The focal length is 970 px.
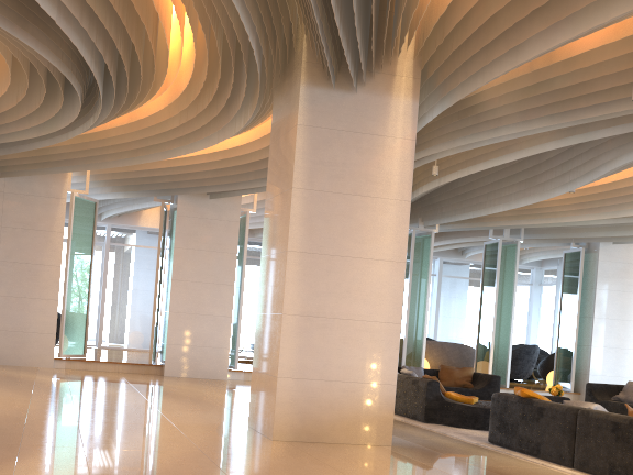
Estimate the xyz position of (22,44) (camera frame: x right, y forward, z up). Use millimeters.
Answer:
(-2783, 9415, 1813)

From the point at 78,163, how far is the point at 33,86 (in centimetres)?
370

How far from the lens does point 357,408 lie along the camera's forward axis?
9.71m

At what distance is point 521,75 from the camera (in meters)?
10.3

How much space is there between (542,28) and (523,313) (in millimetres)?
22227

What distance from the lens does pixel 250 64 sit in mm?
11860

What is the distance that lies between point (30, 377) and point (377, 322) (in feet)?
25.6

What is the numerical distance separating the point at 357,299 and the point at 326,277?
0.39 metres

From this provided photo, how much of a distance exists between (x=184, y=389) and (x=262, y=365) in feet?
18.3

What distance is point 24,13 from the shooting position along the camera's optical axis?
8814 millimetres

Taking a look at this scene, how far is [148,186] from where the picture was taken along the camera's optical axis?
1914 cm

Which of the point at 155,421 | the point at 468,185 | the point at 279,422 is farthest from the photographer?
the point at 468,185

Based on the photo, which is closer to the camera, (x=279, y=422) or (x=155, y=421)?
(x=279, y=422)

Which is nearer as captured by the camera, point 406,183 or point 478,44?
point 478,44

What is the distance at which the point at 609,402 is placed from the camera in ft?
52.7

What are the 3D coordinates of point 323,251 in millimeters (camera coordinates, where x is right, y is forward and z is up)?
(70, 9733, -141)

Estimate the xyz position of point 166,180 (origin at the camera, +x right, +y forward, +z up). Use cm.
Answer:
(-281, 1841, 105)

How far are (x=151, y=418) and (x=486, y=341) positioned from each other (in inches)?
471

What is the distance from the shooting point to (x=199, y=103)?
41.3ft

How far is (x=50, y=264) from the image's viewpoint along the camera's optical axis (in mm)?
18561

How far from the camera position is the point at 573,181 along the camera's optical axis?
1470 cm

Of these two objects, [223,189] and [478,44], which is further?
[223,189]

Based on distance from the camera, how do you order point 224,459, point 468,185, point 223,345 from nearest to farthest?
point 224,459 < point 468,185 < point 223,345
